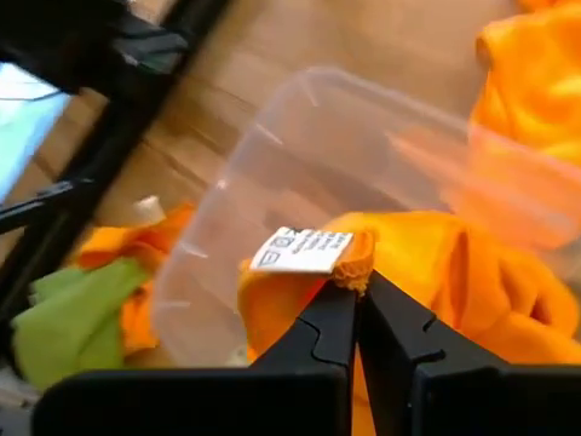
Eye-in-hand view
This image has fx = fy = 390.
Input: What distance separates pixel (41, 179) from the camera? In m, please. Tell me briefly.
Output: The camera is 0.574 meters from pixel (41, 179).
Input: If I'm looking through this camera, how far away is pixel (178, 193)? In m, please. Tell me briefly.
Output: It's roughly 0.459 meters from the lens.
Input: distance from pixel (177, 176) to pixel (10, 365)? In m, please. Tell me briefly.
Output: Around 0.315 meters, point to point.
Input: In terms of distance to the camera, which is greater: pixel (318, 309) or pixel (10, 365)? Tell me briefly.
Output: Pixel (10, 365) is further.
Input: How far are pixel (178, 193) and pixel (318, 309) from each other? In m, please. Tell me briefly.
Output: About 0.405 meters, straight-line.
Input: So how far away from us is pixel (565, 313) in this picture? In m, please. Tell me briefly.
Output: Approximately 0.247 meters.
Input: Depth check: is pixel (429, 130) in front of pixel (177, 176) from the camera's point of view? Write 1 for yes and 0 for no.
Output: 1
